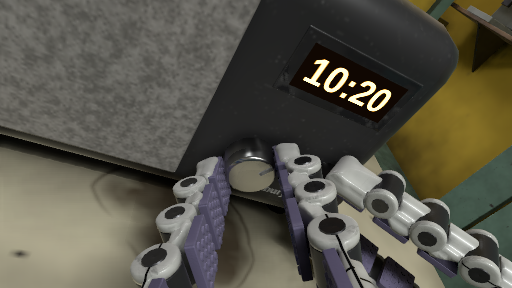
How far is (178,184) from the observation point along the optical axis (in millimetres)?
139

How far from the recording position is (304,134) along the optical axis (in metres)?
0.164

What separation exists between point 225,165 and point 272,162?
0.079 ft

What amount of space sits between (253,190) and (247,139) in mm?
28

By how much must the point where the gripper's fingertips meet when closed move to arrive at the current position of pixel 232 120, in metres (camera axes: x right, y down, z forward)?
(-0.009, -0.032, 0.006)

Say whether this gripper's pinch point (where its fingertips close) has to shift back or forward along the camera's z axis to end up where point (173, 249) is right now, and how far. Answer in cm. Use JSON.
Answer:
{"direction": "back", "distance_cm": 5.3}

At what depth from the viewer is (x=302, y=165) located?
0.430 feet

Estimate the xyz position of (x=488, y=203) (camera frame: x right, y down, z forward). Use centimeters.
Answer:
(107.1, 27.4, 143.1)

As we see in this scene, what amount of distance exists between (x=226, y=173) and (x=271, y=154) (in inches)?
0.98

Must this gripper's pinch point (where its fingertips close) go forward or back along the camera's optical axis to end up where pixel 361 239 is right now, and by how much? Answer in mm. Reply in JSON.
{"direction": "forward", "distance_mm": 35}

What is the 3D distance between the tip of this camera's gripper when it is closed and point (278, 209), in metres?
0.087

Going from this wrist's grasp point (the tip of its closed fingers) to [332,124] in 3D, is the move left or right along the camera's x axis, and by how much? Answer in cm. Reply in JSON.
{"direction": "right", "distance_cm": 4.2}

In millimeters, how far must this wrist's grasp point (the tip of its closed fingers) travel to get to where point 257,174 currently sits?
11

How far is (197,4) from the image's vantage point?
115 mm

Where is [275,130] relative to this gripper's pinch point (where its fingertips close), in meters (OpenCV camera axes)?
(0.012, -0.027, 0.012)

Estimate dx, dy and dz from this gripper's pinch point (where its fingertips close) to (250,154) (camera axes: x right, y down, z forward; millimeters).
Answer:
(0, -15, 4)

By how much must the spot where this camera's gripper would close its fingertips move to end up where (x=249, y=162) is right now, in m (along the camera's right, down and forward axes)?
(-0.001, -0.011, 0.003)

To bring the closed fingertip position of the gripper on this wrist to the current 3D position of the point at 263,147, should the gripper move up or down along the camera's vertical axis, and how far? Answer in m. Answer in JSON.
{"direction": "up", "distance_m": 0.019}

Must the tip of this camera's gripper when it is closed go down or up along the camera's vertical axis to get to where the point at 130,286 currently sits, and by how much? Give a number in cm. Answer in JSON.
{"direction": "down", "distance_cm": 4.7}

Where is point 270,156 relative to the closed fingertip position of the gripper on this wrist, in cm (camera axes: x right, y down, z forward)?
(1.0, -1.4, 0.9)
